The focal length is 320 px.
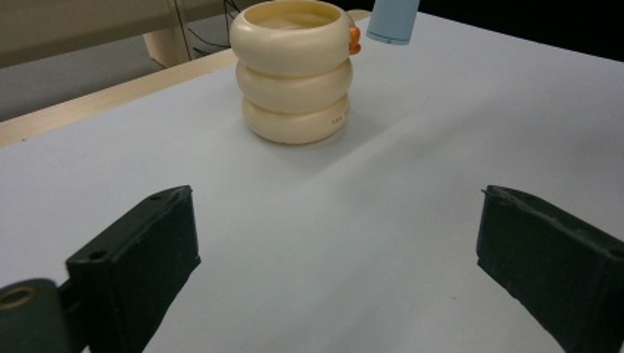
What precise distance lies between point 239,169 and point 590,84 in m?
0.417

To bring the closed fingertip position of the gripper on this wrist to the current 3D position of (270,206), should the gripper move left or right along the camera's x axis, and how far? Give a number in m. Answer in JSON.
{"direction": "left", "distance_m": 0.041}

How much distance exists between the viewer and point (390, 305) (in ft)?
0.620

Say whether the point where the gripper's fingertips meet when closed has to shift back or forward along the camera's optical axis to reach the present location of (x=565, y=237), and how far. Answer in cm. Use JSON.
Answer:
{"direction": "back", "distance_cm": 4.6}

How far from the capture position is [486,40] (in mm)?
467

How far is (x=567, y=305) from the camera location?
2.67 inches

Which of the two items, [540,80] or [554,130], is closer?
[554,130]

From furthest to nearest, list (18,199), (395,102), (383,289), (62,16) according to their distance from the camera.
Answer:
1. (62,16)
2. (395,102)
3. (18,199)
4. (383,289)

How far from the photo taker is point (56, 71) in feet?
5.683

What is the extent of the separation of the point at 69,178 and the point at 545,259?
316mm

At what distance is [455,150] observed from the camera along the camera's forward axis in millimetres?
290

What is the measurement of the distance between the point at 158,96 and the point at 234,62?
137 mm

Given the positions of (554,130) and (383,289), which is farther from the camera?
(554,130)

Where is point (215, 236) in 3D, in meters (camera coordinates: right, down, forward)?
(-0.067, 0.041, 0.223)

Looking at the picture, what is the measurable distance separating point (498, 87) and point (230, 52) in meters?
0.367

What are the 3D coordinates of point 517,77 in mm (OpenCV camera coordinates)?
(251, -122, 387)

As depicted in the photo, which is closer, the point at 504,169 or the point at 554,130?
the point at 504,169

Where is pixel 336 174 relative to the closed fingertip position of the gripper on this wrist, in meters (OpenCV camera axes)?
(0.011, -0.009, 0.154)

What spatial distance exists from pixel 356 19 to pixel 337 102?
1.246 feet

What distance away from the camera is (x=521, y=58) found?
1.392 feet

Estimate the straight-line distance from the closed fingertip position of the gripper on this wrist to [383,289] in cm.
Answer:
10.9

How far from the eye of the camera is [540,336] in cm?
17.8

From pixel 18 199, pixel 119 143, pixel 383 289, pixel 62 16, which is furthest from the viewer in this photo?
pixel 62 16

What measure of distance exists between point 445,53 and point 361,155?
9.95 inches

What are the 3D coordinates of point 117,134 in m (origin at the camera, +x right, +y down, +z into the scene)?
(-0.187, -0.040, 0.304)

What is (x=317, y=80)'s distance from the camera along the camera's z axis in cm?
25.0

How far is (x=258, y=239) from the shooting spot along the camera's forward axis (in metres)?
0.222
